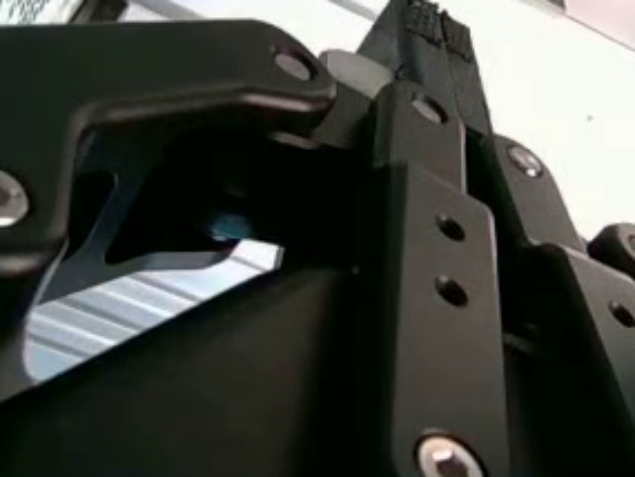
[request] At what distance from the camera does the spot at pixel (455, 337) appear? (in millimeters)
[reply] approximately 84 millimeters
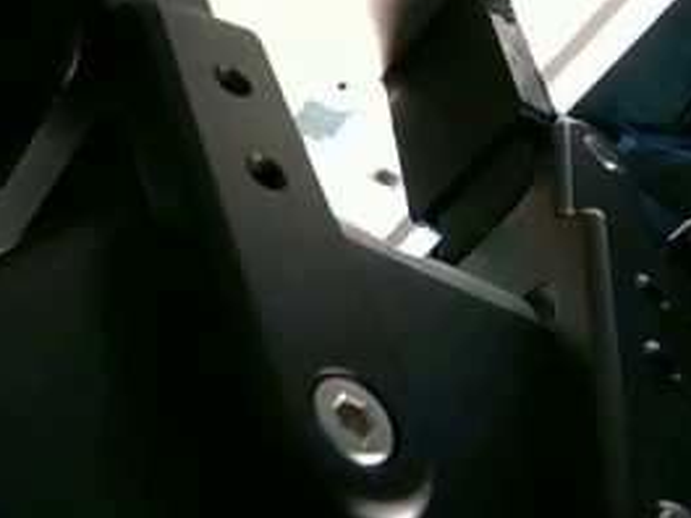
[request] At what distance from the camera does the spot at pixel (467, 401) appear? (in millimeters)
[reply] approximately 89 millimeters
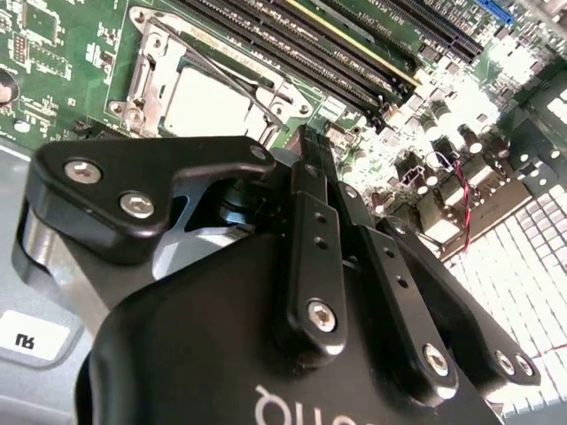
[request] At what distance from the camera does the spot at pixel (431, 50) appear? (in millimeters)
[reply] approximately 170 millimeters
